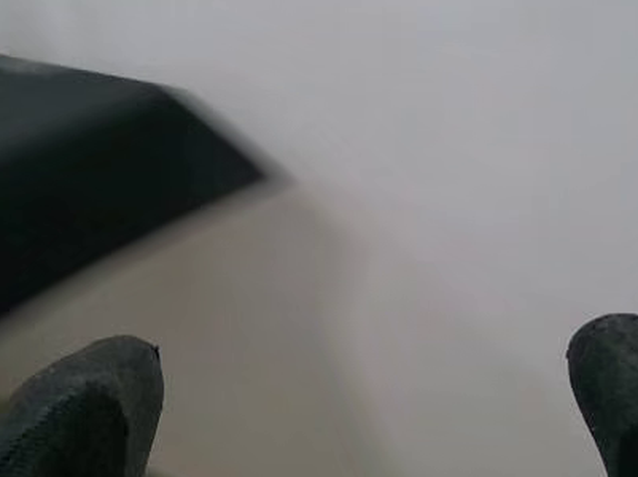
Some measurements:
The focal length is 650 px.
Ranking the surface at (155, 414) and the surface at (315, 205) by distance from the camera, which comes out farther? Return JSON.
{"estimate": "surface at (315, 205)"}

At what distance from the camera does the surface at (185, 118) appear? Measure in inches. A rough figure will do. Return JSON.
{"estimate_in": 20}

between the surface at (390, 86) and the surface at (142, 368) which is further from camera
Return JSON.
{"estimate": "surface at (390, 86)"}

Compared with the surface at (110, 473), is the surface at (42, 150) farther from the camera? Return JSON.
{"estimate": true}

What is the distance between the surface at (42, 150) and the surface at (185, 118), measured point to point? Measure in inches. A rough figure will do. Return JSON.
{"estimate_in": 5}

How far is the surface at (315, 205) to the surface at (142, 368)? Measure in inches. A rough figure will do. Return JSON.
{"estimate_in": 18}

